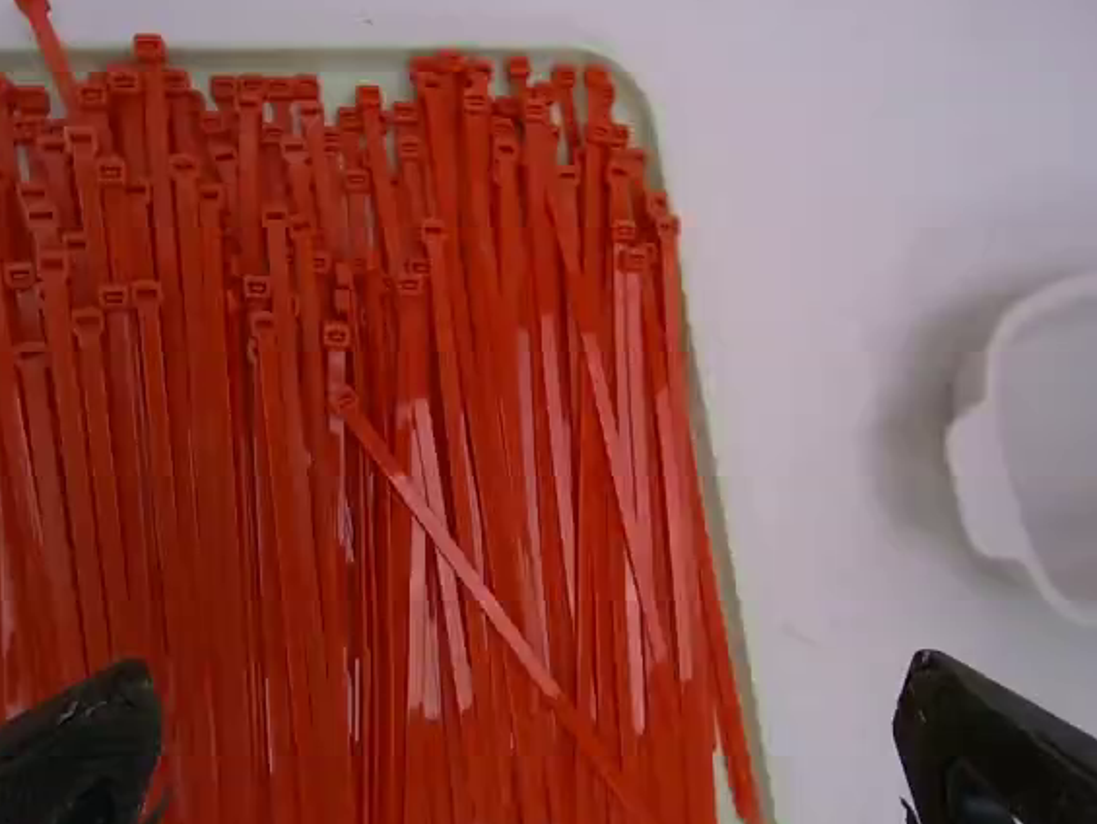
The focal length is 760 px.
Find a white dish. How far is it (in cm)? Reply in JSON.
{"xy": [1055, 453], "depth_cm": 35.4}
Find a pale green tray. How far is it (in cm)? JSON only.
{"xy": [622, 92], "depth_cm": 31.0}
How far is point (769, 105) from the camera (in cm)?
33.6
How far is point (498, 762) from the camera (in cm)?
26.4
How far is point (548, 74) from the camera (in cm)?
30.1
